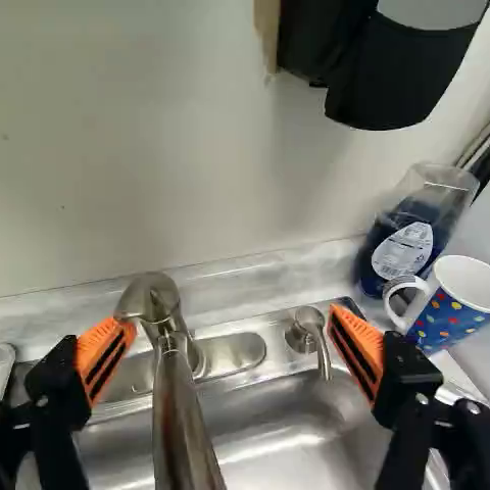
Which border of the frame, left or right, lies furthest from the soap bottle near (410, 232)?
[A] right
[B] left
Answer: B
If you swept your eyes down from the top edge of the picture, which of the soap bottle near (410, 232) or the faucet near (186, 464) would you come to first?
[A] the soap bottle
[B] the faucet
Answer: A
If a divider were set up midway between the soap bottle near (410, 232) and the faucet near (186, 464), which compartment would the soap bottle near (410, 232) end up in, from the camera's view: left or right?
[A] left
[B] right
Answer: B
